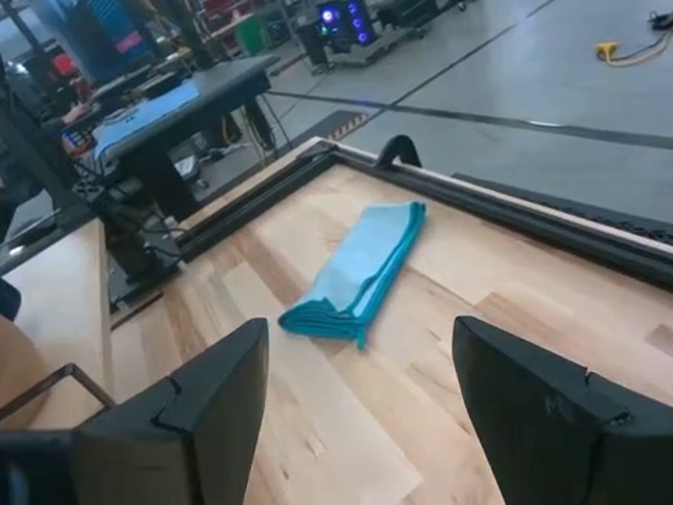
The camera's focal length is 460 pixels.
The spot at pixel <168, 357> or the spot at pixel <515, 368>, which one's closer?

spot at pixel <515, 368>

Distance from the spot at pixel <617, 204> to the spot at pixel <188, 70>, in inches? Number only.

63.5

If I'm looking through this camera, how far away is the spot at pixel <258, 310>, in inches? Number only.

21.4

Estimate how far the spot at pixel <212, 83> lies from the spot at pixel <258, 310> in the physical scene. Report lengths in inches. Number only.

31.7

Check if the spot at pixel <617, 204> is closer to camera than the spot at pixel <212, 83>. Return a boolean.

false

